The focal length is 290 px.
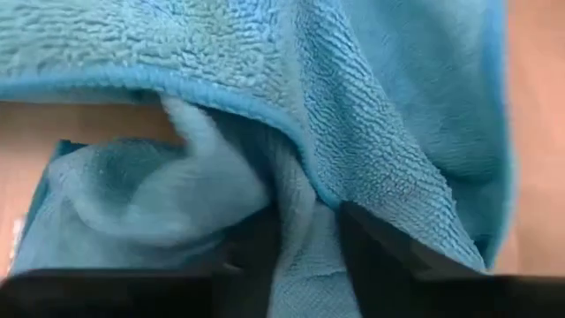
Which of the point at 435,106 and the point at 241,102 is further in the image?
the point at 435,106

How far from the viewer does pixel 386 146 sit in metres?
0.10

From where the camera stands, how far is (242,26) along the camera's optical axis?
90mm

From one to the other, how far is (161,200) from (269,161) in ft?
0.13

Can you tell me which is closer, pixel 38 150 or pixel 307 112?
pixel 307 112

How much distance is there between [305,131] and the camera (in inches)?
3.95

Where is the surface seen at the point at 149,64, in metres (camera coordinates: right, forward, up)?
(-0.039, 0.082, 0.028)

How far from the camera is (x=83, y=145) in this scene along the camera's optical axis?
126mm

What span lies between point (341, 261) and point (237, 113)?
66mm

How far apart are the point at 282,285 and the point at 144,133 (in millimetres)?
87

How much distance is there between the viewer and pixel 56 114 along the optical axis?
131 millimetres

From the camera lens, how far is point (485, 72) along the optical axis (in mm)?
102

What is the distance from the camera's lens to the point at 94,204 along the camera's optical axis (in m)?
0.10

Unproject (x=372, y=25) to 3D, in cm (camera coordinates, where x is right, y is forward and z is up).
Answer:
(3.4, 11.0, 5.2)

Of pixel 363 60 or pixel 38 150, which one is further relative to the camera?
pixel 38 150

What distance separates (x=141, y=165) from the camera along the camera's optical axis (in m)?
0.11

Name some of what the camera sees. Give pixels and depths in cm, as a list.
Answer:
- blue towel (300, 203): 10.0 cm

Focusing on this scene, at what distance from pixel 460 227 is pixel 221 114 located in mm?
94
